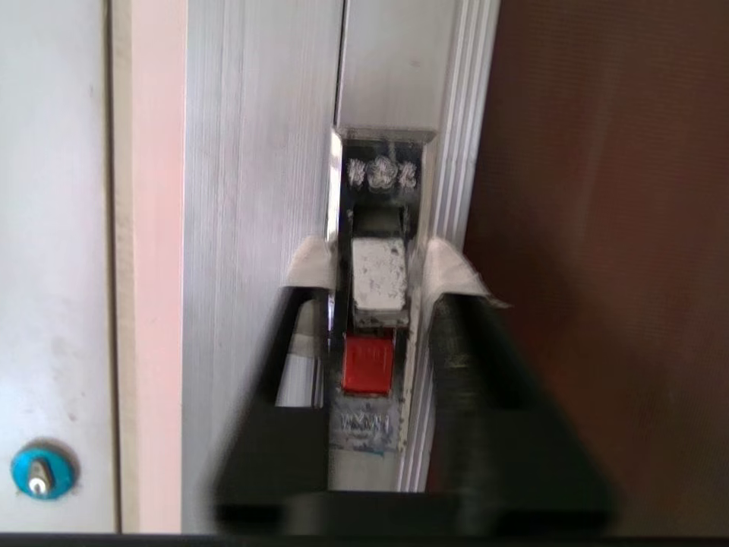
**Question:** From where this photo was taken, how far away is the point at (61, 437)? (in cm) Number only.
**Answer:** 23.4

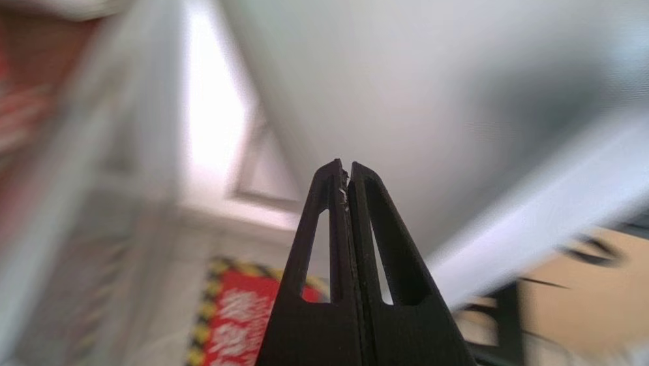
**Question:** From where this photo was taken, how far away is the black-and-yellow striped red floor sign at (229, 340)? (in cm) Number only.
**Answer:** 130.5

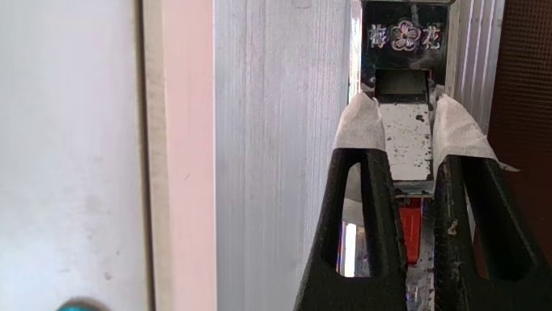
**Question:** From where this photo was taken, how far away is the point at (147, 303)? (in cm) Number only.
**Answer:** 27.7

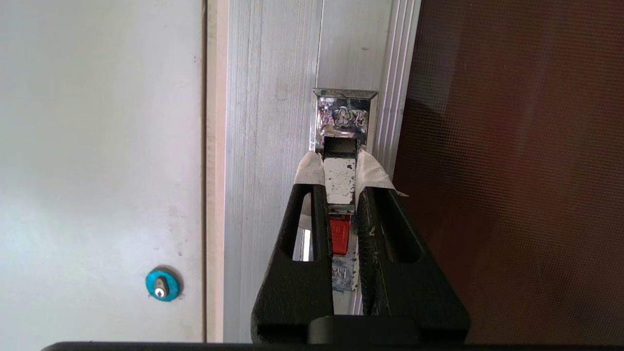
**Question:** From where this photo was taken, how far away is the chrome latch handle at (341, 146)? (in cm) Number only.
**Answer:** 14.4

